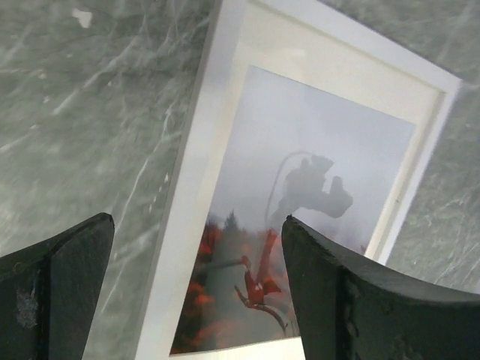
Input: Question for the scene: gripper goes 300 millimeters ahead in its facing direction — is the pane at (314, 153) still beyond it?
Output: no
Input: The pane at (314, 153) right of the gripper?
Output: yes
